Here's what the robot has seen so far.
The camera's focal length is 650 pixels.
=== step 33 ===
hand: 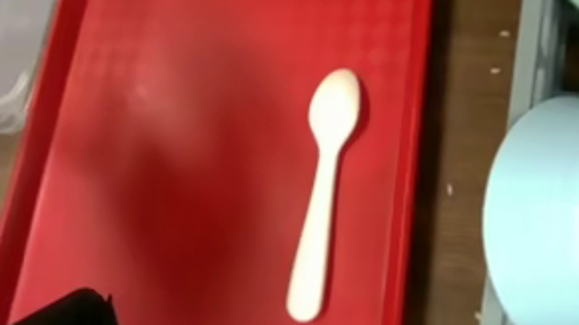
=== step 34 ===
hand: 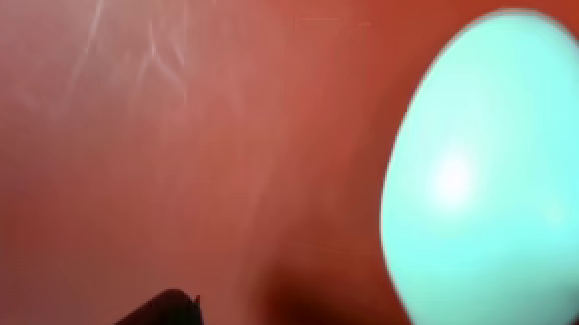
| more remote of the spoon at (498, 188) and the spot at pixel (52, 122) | The spot at pixel (52, 122). |
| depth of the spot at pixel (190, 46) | 4 in. |
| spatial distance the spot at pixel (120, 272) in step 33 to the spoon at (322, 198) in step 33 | 6 in. |
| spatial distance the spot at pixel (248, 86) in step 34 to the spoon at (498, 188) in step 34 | 2 in. |
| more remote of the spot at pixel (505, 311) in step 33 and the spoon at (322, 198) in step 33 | The spoon at (322, 198) in step 33. |
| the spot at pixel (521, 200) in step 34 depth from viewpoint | 3 in. |
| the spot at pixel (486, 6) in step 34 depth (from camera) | 4 in. |
